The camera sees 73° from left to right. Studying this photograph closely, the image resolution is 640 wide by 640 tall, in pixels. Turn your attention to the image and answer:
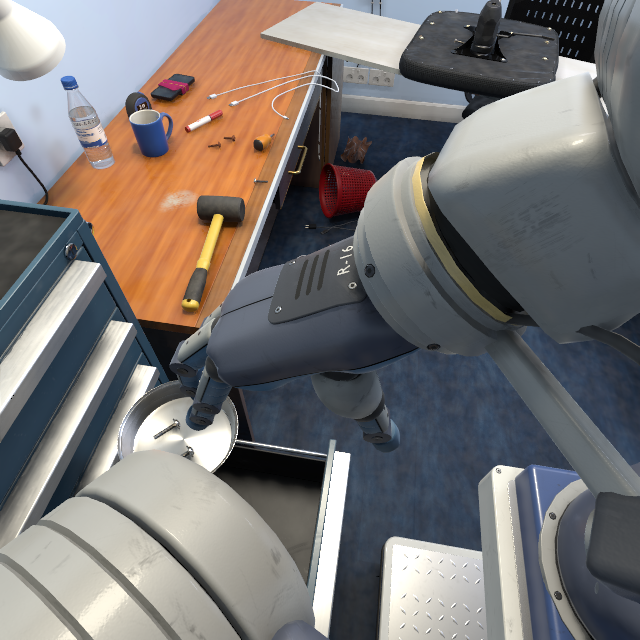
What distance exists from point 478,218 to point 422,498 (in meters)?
1.323

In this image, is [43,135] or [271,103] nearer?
[43,135]

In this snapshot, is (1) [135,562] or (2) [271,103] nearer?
(1) [135,562]

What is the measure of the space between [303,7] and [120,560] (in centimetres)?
230.7

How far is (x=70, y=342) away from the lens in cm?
56.1

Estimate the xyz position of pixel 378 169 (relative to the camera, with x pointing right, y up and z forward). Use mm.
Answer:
(312, 803, 2288)

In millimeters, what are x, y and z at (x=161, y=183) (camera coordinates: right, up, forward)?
(-407, 351, 1102)

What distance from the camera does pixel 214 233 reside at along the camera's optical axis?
0.944 m

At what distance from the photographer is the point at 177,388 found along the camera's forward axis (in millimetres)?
599

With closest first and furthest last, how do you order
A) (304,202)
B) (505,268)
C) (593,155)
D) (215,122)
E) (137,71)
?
(593,155) < (505,268) < (215,122) < (137,71) < (304,202)

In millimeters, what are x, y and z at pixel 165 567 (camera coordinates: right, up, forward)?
(-41, -66, 114)

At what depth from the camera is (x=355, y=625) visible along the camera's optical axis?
1.079 metres

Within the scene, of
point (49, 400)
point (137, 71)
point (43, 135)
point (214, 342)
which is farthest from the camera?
point (137, 71)

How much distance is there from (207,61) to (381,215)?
5.721 feet

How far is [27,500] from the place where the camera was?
48.9cm

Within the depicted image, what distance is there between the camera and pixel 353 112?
2.652m

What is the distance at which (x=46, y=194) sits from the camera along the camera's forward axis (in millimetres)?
1052

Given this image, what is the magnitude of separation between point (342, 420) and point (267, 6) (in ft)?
5.963

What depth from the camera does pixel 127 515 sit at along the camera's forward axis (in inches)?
5.04

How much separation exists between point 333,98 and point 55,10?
44.64 inches

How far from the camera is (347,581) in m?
1.136

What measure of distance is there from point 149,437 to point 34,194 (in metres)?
0.827
